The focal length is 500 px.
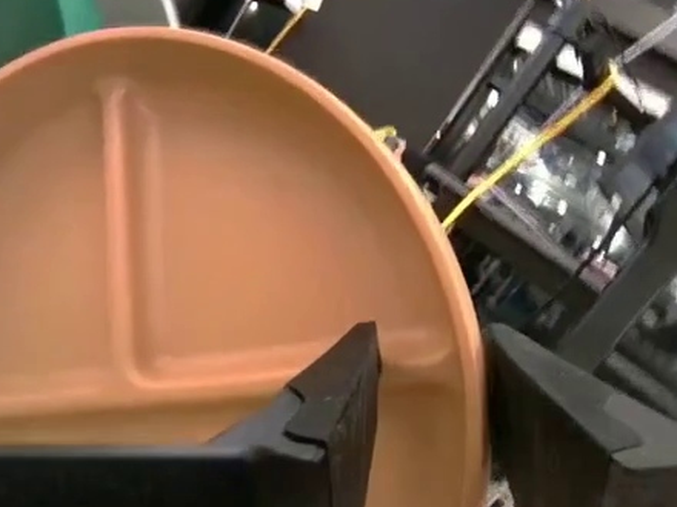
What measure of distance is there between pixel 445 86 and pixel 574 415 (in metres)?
3.432

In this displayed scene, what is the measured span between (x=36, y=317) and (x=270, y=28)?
378.2cm

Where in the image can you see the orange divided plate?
[170,269]

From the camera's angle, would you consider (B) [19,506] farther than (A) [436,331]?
No

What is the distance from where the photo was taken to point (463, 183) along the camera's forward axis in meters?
0.878

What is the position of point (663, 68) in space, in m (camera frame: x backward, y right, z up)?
(-2.694, 1.850, 1.055)

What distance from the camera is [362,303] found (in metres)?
0.117

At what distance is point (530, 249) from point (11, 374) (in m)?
0.766

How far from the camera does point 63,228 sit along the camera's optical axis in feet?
0.484

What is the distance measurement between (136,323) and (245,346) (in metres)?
0.031

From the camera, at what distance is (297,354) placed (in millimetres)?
123

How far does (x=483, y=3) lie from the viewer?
3.142 metres

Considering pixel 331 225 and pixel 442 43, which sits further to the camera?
pixel 442 43

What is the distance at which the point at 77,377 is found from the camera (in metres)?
0.140

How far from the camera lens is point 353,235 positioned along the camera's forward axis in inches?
4.67

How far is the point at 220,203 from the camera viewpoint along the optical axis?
13.4cm

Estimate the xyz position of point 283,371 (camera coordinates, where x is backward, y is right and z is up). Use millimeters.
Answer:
(-121, -13, -28)

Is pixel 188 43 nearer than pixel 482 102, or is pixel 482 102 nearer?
pixel 188 43
